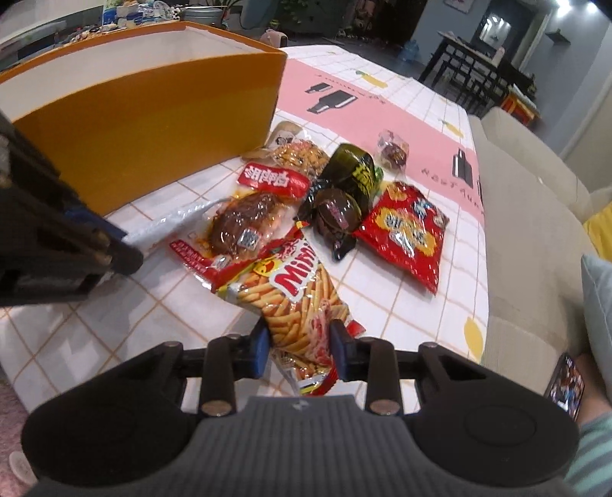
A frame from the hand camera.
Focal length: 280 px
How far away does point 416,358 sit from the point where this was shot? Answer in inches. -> 3.4in
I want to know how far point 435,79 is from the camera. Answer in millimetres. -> 2950mm
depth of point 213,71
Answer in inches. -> 7.5in
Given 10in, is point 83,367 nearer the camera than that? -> yes
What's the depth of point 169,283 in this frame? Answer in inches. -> 7.6in
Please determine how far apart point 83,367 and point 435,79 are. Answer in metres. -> 4.207m
